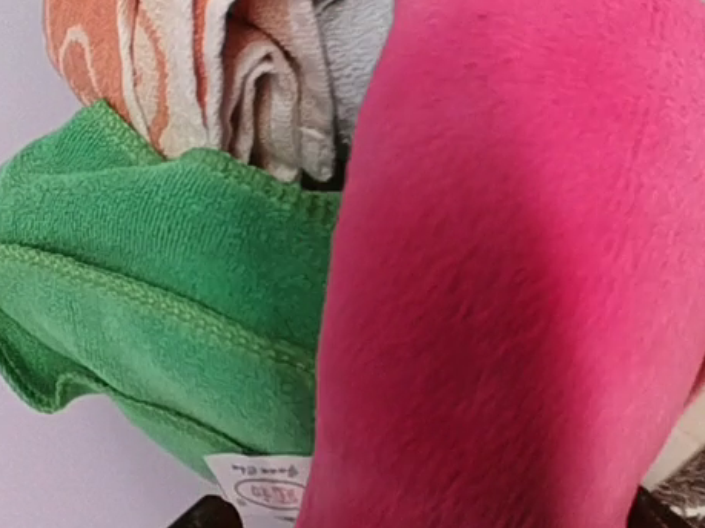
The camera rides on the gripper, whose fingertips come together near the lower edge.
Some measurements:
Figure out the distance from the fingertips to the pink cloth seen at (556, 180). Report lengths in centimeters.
Around 6.9 centimeters
